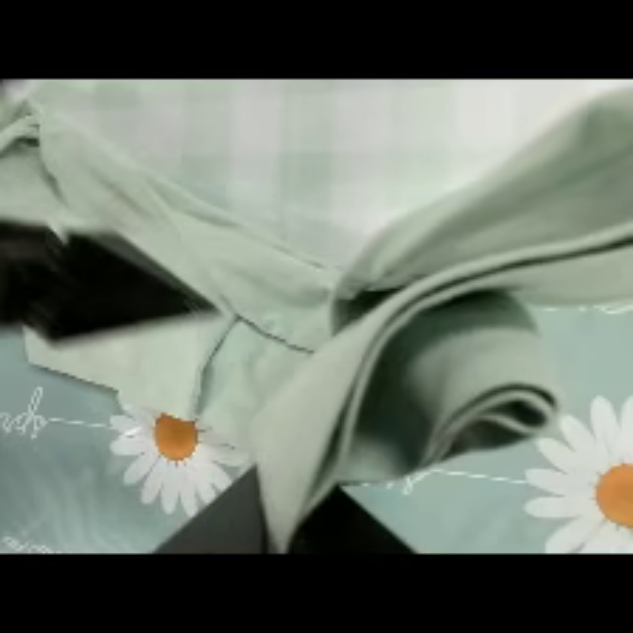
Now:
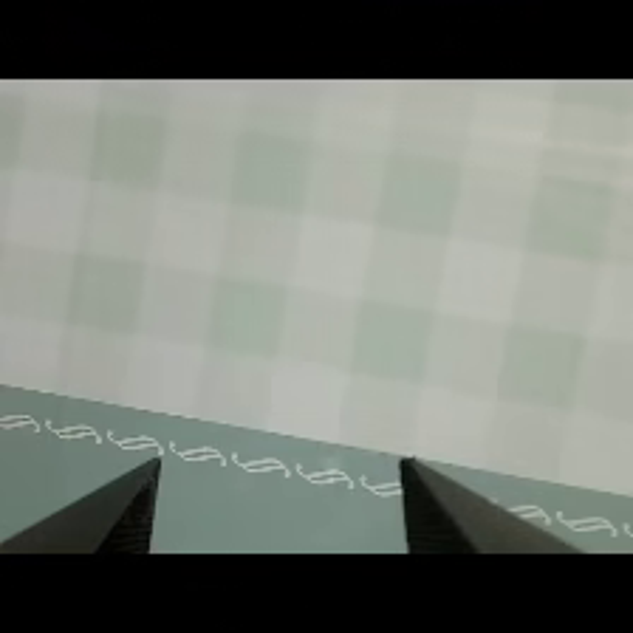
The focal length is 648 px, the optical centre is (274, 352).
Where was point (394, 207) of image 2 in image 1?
out of view
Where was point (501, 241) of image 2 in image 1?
out of view
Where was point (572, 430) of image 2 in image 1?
out of view
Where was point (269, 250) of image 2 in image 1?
[427, 115]
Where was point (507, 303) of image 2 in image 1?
out of view
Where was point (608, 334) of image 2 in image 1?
out of view
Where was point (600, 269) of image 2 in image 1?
out of view
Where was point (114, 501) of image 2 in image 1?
on the gripper
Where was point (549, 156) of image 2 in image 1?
out of view
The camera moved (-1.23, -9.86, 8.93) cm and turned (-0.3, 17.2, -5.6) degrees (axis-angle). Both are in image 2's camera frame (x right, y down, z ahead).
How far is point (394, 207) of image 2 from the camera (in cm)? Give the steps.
Same point in image 1: out of view, so can't triangulate
Estimated depth ~ 34.6 cm
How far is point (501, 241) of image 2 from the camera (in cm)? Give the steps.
Same point in image 1: out of view, so can't triangulate
Estimated depth ~ 34.3 cm
